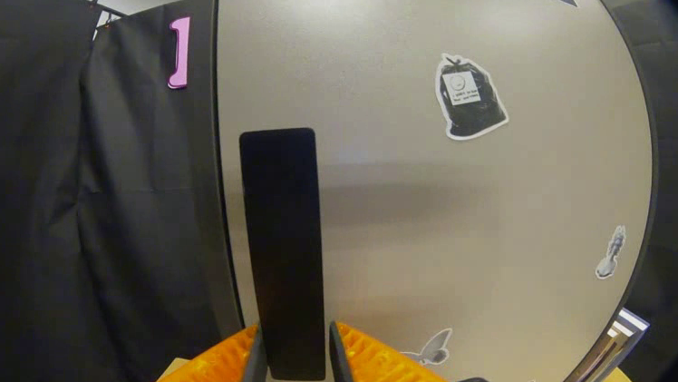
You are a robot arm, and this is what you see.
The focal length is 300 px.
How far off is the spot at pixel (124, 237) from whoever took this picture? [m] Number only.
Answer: 0.611
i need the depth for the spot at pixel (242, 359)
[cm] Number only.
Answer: 9.9
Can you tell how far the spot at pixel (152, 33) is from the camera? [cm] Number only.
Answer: 71.5
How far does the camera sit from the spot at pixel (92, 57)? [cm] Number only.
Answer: 63.4
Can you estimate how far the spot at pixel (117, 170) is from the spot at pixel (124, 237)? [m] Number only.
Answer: 0.208
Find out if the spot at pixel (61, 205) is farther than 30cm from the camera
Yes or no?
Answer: Yes.
